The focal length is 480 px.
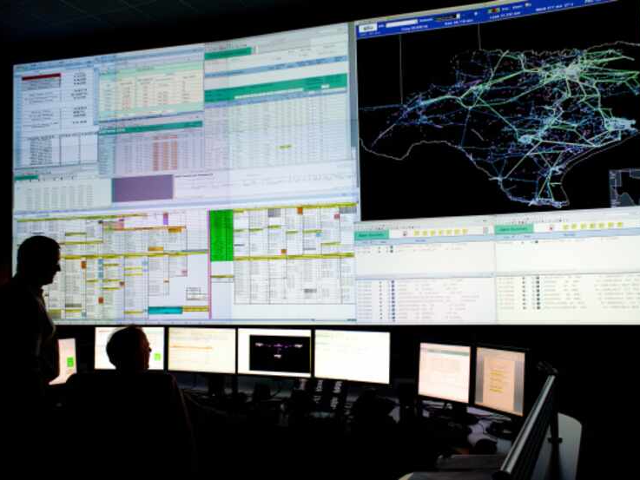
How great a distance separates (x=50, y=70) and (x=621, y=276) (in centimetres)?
381

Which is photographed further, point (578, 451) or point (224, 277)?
point (224, 277)

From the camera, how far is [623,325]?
237cm

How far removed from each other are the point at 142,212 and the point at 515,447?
9.42 ft

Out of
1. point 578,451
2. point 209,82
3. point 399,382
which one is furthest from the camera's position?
point 209,82

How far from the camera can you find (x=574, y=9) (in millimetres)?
2516

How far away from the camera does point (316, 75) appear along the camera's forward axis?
2.93 metres

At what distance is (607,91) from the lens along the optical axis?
2.45m

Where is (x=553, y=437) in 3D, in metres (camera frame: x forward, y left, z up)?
(1.45, -0.71, -0.60)

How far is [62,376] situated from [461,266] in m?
2.49

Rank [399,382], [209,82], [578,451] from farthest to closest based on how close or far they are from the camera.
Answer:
[209,82], [399,382], [578,451]

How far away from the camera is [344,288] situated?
2.81 m

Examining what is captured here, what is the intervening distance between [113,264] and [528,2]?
2940 millimetres

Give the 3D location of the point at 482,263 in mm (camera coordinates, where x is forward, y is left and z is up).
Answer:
(2603, -879, -127)

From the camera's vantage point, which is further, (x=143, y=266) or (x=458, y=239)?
(x=143, y=266)

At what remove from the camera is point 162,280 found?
3125mm

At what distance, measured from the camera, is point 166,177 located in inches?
124

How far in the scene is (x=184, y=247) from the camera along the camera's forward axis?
3099 millimetres

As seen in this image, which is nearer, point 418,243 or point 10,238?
point 418,243

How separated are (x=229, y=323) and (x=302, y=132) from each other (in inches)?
49.4

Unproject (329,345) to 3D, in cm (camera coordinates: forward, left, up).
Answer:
(260, -5, -56)

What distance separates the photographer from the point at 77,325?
3264 mm

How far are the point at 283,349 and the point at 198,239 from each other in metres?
0.91
